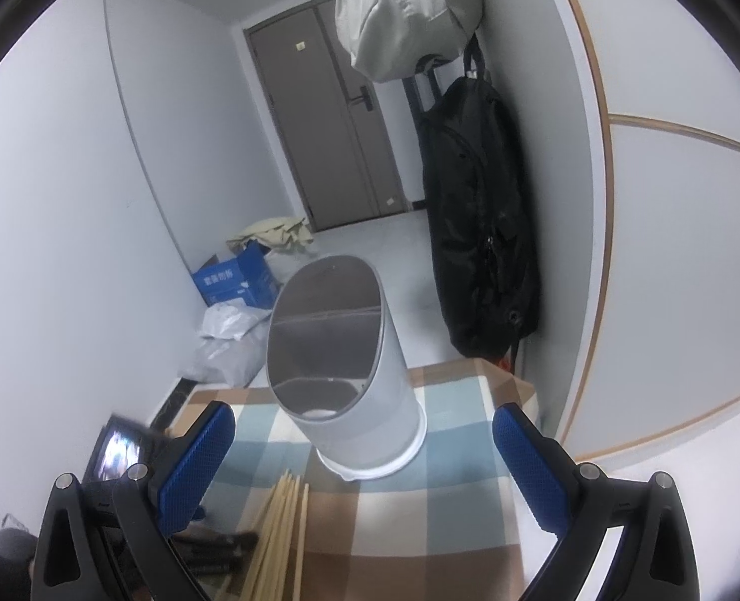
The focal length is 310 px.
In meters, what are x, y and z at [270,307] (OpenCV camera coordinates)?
(-0.483, 0.030, 1.457)

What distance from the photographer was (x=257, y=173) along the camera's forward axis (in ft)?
6.652

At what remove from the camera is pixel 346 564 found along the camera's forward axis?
18.4 cm

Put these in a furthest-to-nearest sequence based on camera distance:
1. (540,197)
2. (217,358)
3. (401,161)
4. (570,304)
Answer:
(401,161) → (217,358) → (540,197) → (570,304)

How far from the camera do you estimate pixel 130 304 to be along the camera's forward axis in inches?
37.01

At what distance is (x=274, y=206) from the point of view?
2204mm

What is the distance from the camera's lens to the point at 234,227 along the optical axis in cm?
170.1

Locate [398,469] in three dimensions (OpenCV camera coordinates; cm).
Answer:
(2.8, 15.7, 25.5)

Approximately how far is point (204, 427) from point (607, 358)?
15.73 inches

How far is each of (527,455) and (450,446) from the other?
20.6 centimetres

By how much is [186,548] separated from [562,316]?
0.466 m

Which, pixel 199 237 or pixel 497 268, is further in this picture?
pixel 199 237

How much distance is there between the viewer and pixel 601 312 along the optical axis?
10.38 inches

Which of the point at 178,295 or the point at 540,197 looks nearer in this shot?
the point at 540,197

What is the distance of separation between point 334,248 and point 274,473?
194.1 centimetres

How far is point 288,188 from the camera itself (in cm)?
242.8

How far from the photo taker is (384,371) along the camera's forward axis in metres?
0.211

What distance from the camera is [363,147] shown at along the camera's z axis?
2234 mm

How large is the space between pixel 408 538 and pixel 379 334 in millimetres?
172

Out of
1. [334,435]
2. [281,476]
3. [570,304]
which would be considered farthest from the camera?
[570,304]

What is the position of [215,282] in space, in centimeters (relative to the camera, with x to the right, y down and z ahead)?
(-71.3, -8.9, 130.1)

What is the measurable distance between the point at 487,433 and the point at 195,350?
4.281 feet

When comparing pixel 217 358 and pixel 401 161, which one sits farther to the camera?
pixel 401 161
